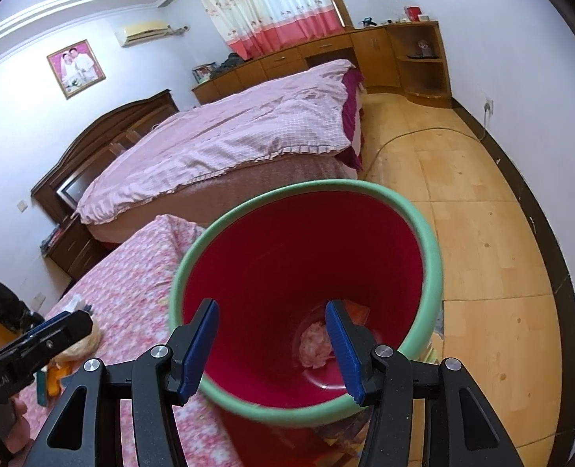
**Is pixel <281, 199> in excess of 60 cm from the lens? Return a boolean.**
false

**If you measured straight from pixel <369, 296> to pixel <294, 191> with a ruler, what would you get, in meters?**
0.191 m

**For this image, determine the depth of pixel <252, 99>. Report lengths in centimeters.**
139.5 cm

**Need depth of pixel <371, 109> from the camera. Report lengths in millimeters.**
1976 mm

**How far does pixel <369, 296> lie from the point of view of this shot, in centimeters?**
34.0 cm

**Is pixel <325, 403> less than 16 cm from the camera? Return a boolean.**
true

